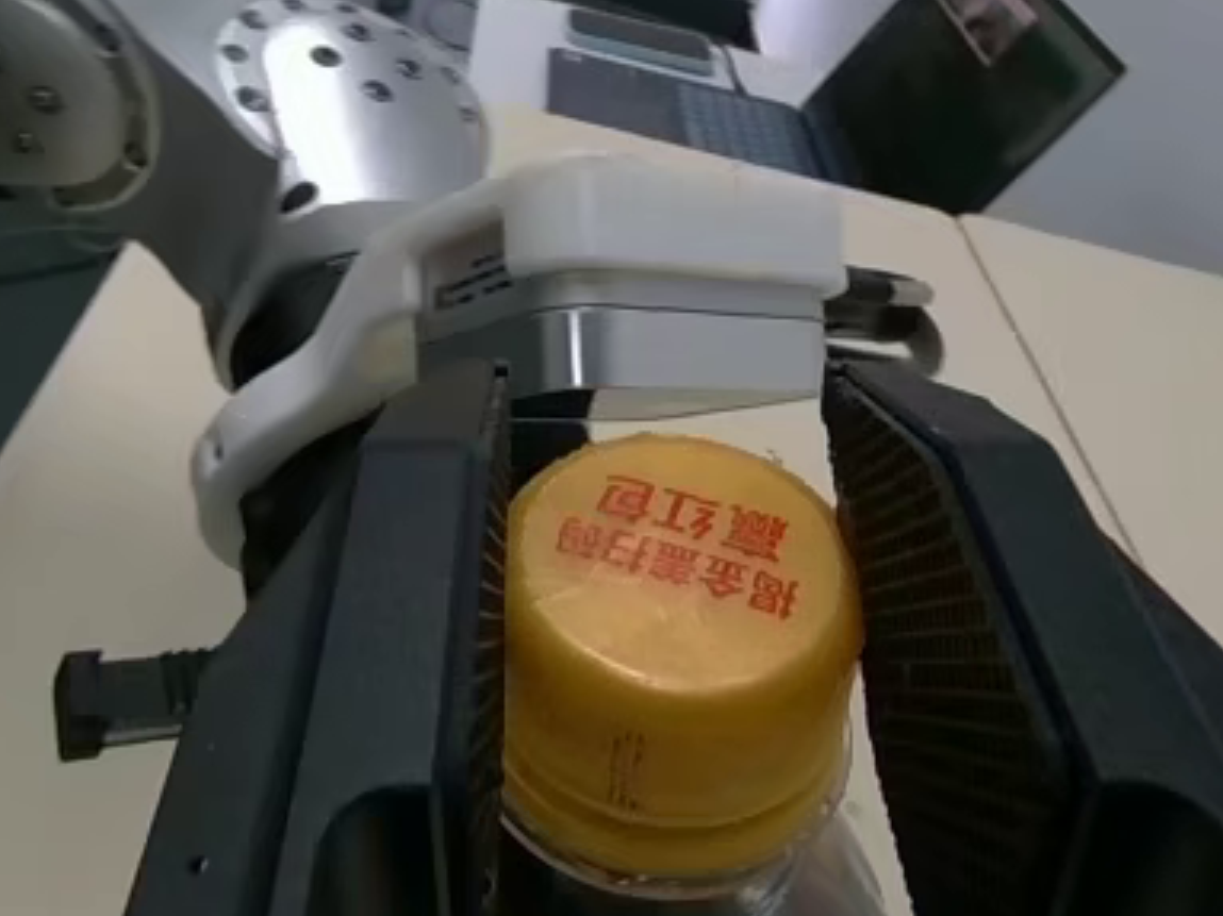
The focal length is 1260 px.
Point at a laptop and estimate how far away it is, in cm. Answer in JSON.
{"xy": [972, 23], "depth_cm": 89.5}
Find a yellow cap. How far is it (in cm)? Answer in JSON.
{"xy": [678, 576], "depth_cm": 8.7}
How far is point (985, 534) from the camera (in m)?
0.072
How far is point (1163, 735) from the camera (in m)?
0.061
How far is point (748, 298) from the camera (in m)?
0.125
